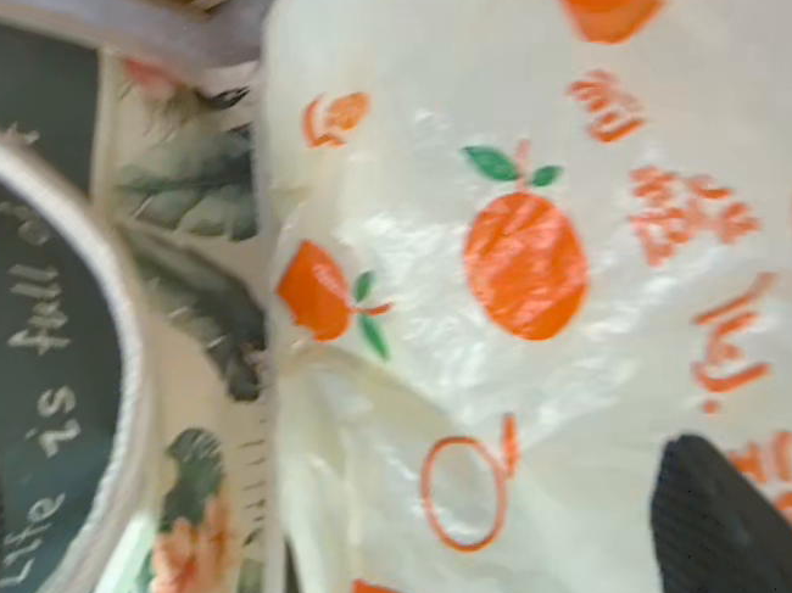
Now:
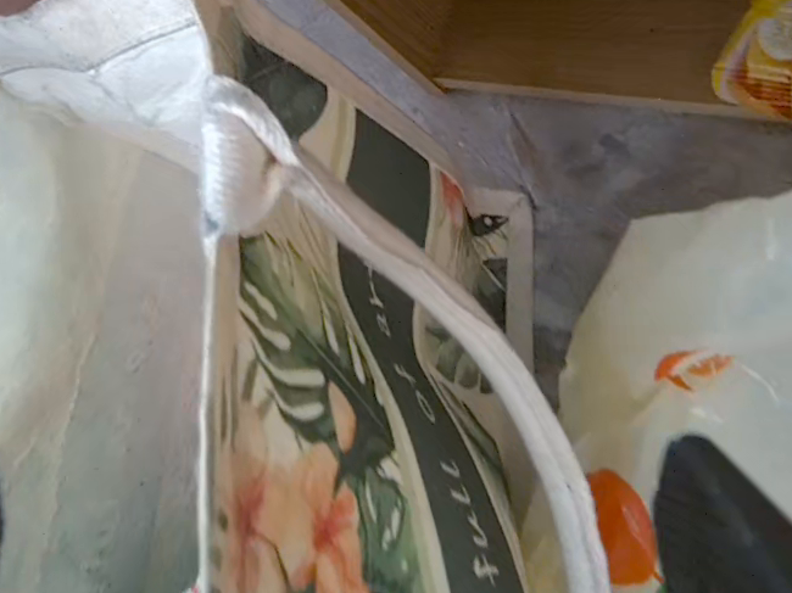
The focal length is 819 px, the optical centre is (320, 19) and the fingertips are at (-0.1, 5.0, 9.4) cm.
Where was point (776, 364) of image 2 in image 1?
[387, 87]
